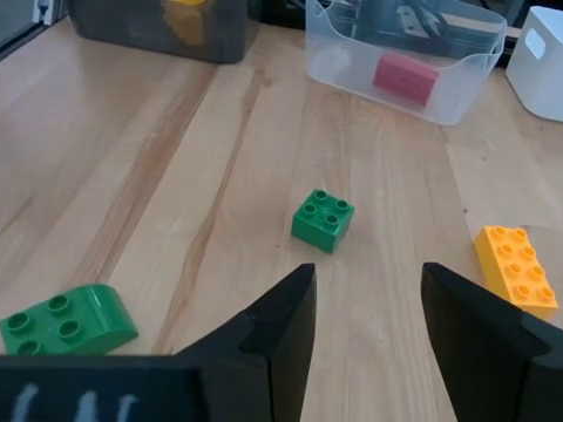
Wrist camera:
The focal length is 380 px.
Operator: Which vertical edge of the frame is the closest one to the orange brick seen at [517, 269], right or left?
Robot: Right.
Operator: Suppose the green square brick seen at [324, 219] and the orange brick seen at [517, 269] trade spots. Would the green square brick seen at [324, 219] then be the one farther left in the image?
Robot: No.
